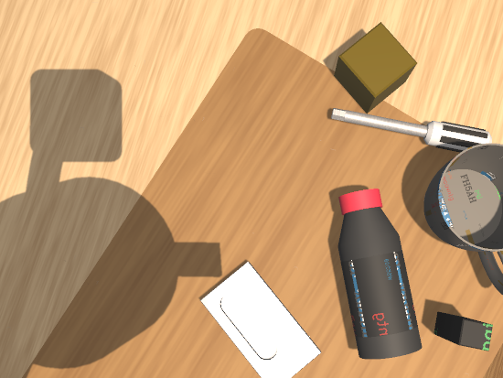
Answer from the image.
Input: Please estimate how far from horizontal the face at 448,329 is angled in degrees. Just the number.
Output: 90
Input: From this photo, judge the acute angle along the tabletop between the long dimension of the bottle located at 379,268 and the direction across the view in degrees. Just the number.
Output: 80
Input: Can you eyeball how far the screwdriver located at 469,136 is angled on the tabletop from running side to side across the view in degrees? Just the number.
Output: 12
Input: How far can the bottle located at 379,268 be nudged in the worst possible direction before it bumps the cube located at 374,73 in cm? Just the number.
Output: 6.4
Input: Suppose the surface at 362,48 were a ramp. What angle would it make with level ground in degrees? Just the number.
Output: 0
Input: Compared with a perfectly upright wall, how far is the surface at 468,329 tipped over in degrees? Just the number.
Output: 90
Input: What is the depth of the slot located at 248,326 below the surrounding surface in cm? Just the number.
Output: 0.5
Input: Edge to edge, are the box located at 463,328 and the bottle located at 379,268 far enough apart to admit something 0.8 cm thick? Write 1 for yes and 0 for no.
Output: 1
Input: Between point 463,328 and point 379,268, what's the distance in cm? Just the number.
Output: 6.5
